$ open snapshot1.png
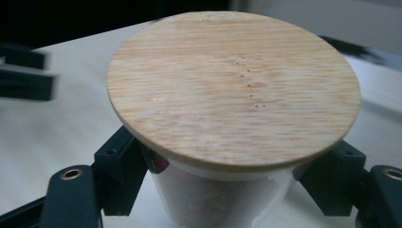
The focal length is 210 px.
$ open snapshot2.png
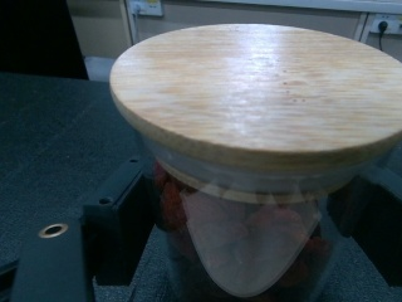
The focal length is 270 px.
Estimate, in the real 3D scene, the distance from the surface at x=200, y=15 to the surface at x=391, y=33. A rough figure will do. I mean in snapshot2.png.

91 cm.

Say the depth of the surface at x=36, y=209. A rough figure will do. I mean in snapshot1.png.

6 cm.

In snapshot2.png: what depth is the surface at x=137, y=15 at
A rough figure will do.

147 cm.

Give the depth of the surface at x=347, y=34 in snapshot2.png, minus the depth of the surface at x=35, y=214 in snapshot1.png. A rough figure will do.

119 cm.

